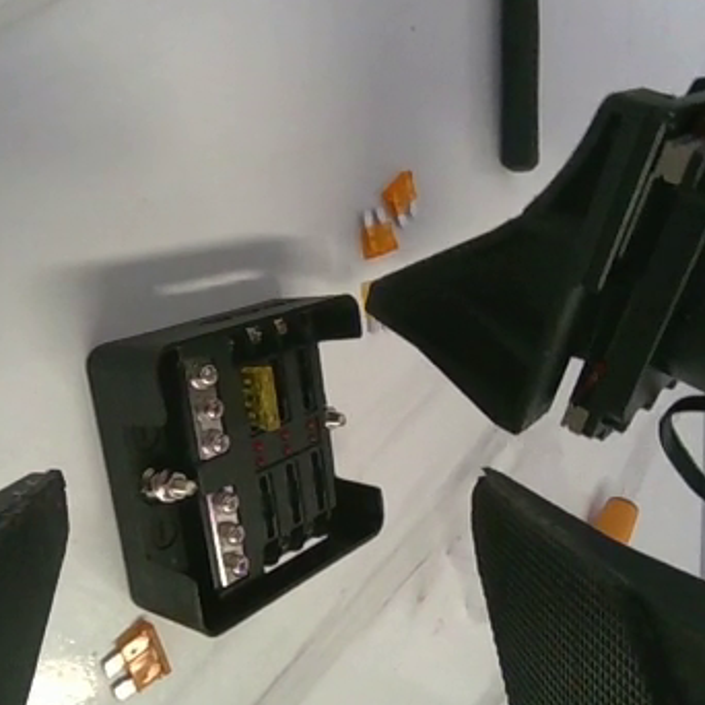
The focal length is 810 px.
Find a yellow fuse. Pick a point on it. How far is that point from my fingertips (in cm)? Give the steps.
Where the fingertips would meet: at (233, 482), depth: about 15.0 cm
Yellow fuse: at (256, 380), depth: about 24.0 cm
Ahead = object depth - fingertip depth = 24.0 - 15.0 = 9.0 cm
Right of the fingertips: about 0.3 cm
Down from the fingertips: about -1.9 cm
Total distance = sqrt(ahead^2 + right^2 + down^2) = sqrt(9.0^2 + 0.3^2 + (-1.9)^2) = 9.2 cm
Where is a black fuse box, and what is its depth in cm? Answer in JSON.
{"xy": [233, 504], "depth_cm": 23.9}
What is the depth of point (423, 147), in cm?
34.9
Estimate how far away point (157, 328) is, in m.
0.250
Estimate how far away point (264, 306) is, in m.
0.264
